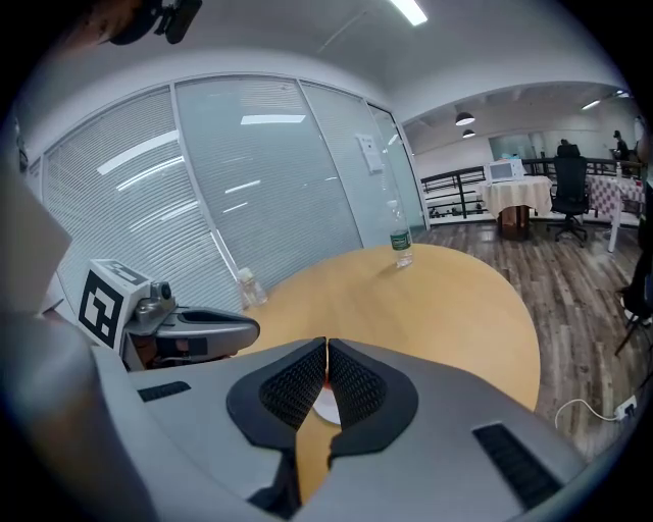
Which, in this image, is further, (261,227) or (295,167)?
(295,167)

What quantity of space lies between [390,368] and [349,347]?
33 mm

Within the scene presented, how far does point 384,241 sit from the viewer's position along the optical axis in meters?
1.673

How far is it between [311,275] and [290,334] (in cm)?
39.0

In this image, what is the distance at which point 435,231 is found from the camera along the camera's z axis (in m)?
2.330

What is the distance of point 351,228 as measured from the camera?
53.09 inches

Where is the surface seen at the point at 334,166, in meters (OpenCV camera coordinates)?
(0.053, -0.818, 1.199)

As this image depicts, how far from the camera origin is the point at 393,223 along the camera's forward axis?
0.478 meters

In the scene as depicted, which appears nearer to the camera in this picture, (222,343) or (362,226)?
(222,343)

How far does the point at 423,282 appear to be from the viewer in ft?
1.305

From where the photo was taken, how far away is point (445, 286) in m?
0.345

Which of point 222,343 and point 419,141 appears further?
point 419,141

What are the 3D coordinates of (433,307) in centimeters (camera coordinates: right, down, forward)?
(24.2, 10.5, 30.8)

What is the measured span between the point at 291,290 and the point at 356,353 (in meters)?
0.657

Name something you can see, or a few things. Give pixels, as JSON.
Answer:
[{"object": "plate", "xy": [327, 409]}]

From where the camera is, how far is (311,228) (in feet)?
3.608

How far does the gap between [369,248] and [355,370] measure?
0.779 metres

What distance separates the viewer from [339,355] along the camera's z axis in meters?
0.090
